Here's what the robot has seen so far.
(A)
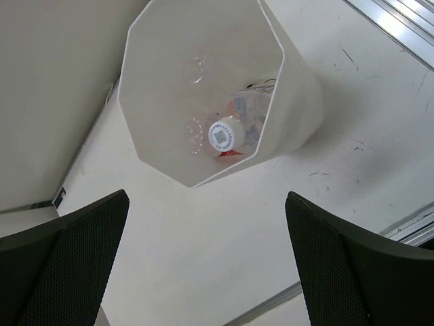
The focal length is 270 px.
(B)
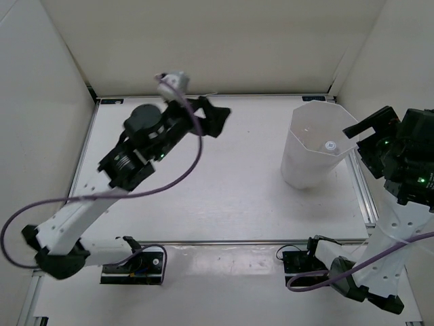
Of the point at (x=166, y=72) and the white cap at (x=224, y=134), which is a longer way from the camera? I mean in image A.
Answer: point at (x=166, y=72)
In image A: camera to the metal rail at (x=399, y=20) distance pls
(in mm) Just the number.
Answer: 398
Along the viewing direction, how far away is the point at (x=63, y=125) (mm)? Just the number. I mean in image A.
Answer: 824
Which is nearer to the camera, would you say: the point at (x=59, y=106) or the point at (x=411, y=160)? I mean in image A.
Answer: point at (x=411, y=160)
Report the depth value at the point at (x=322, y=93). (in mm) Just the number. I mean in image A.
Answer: 458
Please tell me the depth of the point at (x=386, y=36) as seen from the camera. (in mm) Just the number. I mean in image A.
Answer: 407
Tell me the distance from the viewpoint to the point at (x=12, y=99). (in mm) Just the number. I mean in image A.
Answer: 660
